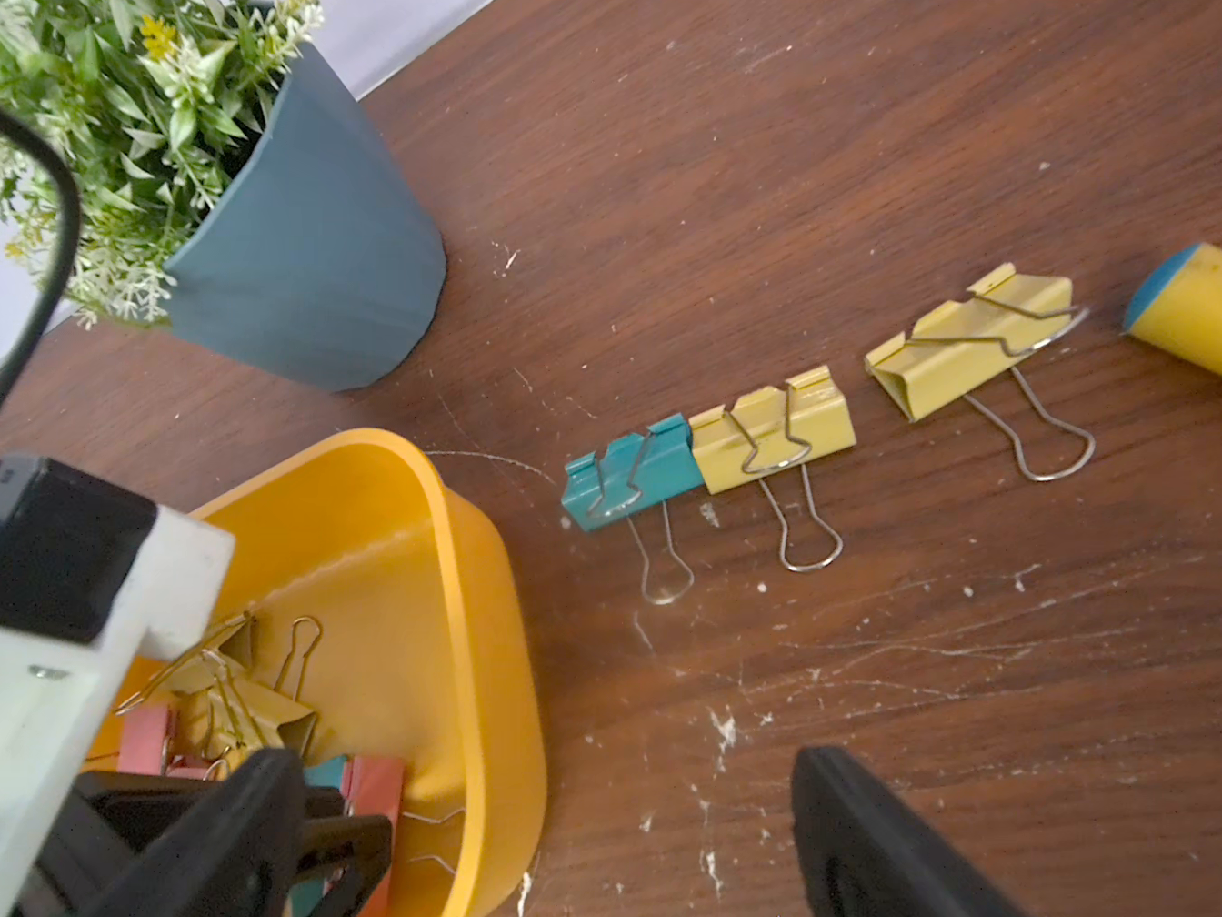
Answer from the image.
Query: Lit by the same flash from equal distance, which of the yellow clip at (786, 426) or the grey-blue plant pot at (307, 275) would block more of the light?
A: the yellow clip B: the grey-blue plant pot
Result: B
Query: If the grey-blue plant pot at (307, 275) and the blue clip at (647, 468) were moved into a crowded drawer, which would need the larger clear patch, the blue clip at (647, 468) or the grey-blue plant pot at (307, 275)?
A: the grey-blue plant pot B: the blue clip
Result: A
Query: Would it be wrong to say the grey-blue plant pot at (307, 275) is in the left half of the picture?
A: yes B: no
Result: B
